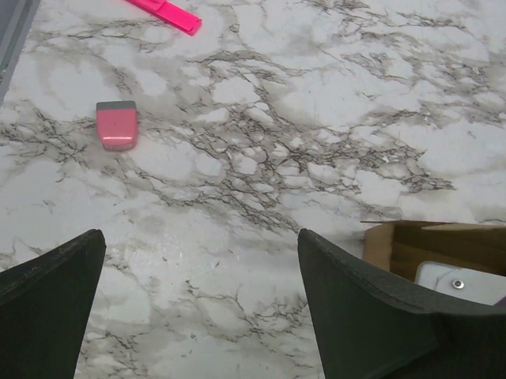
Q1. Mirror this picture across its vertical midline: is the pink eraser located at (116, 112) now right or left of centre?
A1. right

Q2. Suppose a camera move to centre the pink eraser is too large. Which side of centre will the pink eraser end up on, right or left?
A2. right

